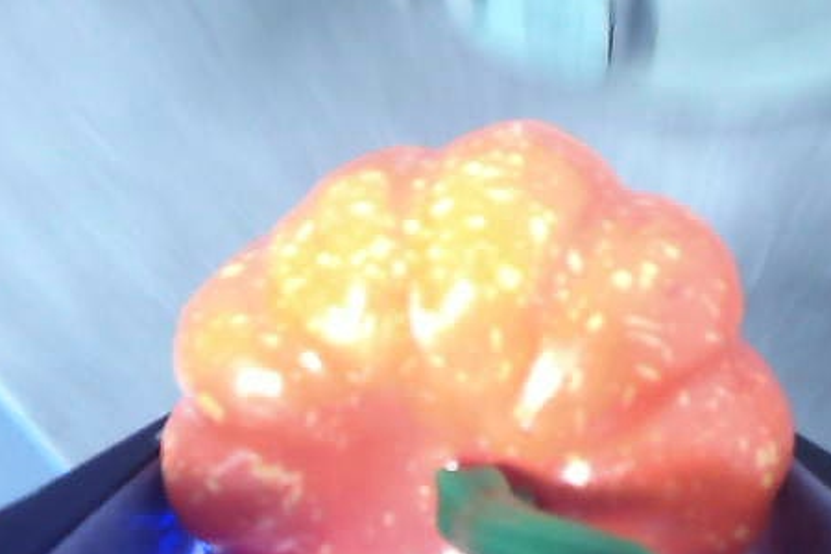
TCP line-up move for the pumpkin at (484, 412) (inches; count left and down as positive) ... (0, -1)
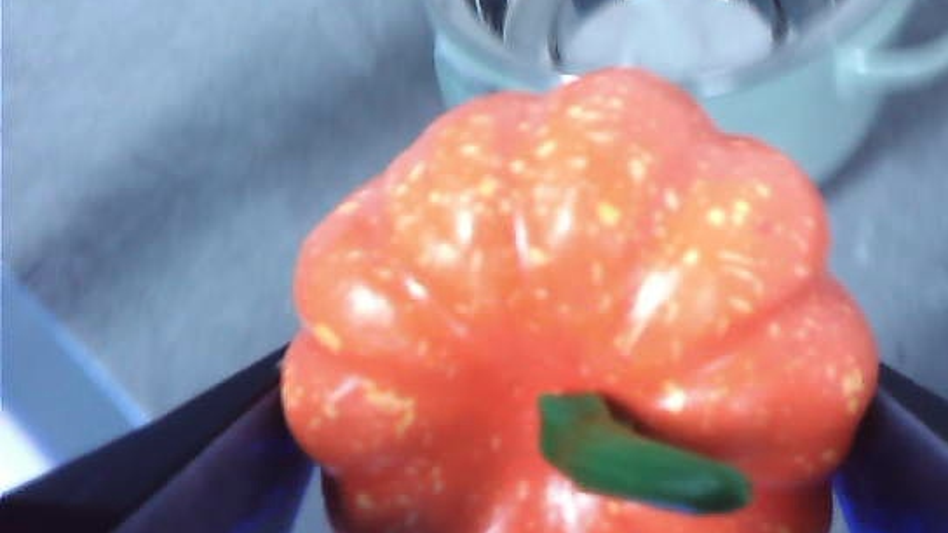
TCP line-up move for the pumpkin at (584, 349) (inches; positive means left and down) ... (0, -1)
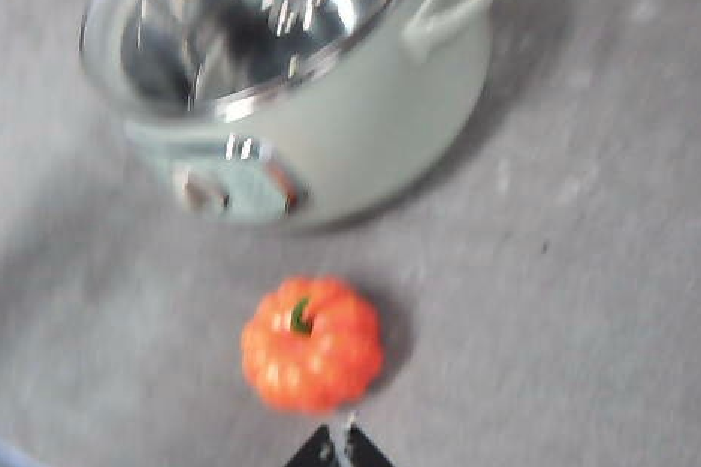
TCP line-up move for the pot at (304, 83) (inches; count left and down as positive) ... (1, -2)
